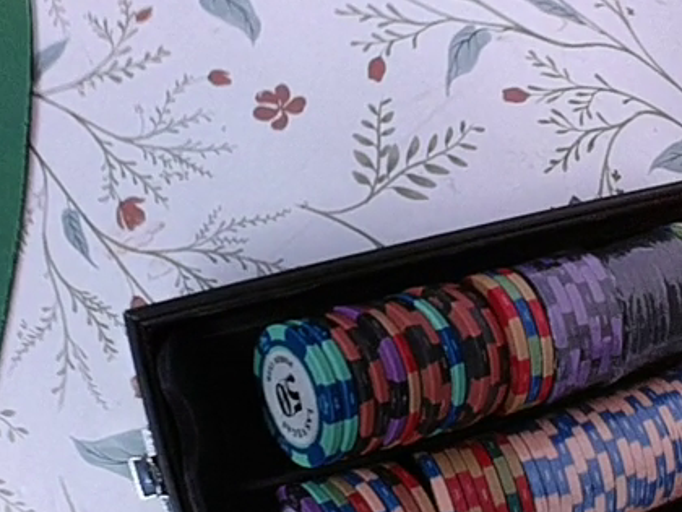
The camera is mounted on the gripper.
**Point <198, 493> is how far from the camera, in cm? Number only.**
12.3

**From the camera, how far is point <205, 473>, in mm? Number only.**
128

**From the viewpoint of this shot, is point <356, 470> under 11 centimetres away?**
No

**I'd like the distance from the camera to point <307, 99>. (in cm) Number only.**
18.1

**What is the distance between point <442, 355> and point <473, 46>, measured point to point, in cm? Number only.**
11.8

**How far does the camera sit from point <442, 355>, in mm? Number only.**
131

